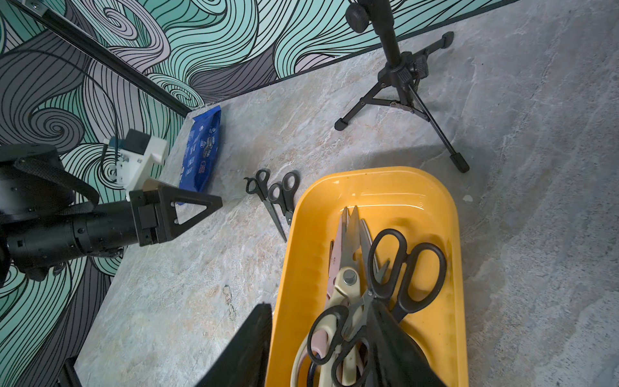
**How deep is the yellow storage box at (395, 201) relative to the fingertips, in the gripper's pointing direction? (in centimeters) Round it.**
about 16 centimeters

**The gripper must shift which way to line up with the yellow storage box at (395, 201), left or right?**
right

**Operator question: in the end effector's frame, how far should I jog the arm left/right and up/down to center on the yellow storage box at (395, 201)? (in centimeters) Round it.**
right: 9 centimeters / down: 3 centimeters

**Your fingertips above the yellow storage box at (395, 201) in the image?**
no

